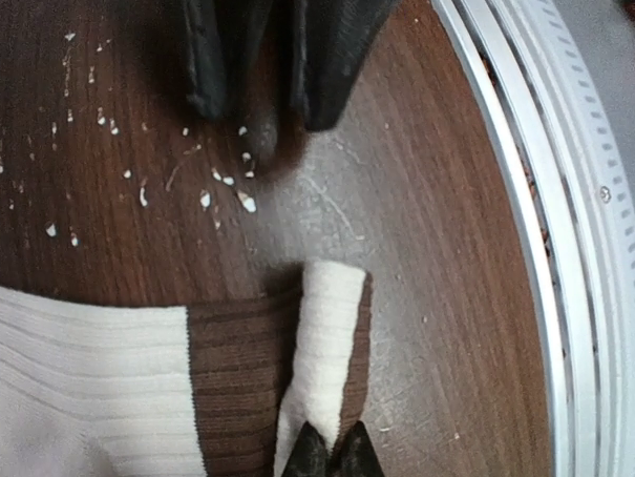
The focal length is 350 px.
How much distance separates the camera from point (107,363)? A rough figure will do.
Answer:
about 8 cm
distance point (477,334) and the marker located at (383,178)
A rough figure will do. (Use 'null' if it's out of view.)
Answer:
null
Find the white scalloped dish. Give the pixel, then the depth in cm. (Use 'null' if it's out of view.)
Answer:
null
Can the camera see the worktop right now? (yes/no)
Answer:
yes
what's the real distance point (224,315) to the cream sock located at (90,391)
A rough figure will do. (Use 'null' if it's out of view.)
Answer:
about 4 cm
From the camera, how far is point (325,100)? A rough figure will do.
Answer:
about 8 cm
